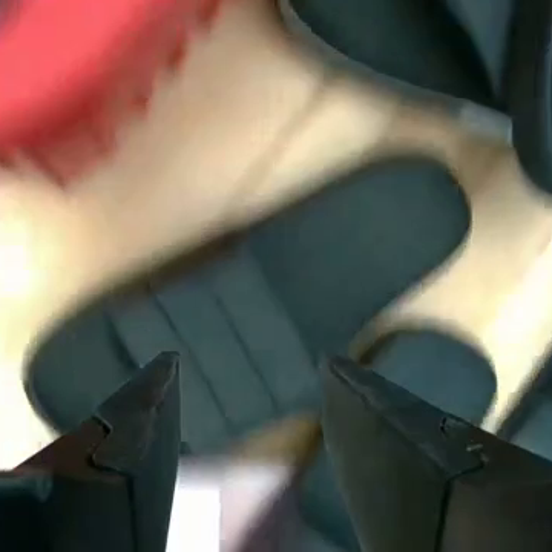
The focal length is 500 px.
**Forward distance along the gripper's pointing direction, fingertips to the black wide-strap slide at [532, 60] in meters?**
0.181

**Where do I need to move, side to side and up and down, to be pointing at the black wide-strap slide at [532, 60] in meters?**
0.158 right; 0.076 up

